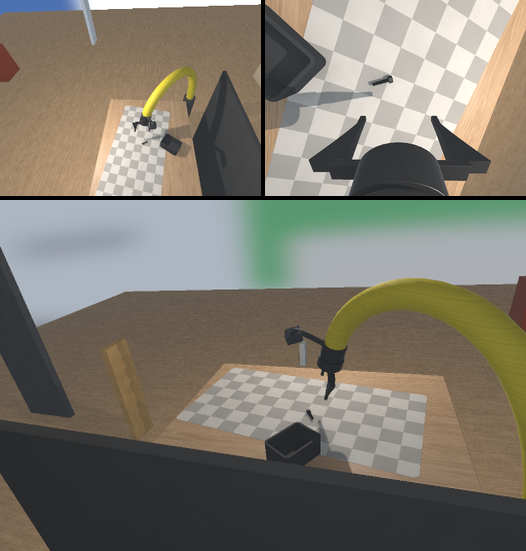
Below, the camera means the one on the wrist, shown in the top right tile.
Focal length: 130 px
**In the picture from the camera on the wrist, what's the up/down difference between the bin at (287, 58) and the gripper's direction line?
A: up 0.07 m
B: down 0.07 m**
A

**How far to the side of the end effector does the bolt at (384, 81) lie?
A: right 0.03 m
B: left 0.03 m**
B

**To center the gripper on the bin at (287, 58), go left or right?
A: right
B: left**
B

**In the direction the gripper is pointing, how far off is the bolt at (384, 81)?
A: 0.85 m
B: 0.40 m
C: 0.09 m
D: 0.18 m**
C

**How far forward is the bin at (287, 58), measured from the fingertips along where the gripper points?
A: 0.06 m
B: 0.13 m
C: 0.19 m
D: 0.09 m**
A

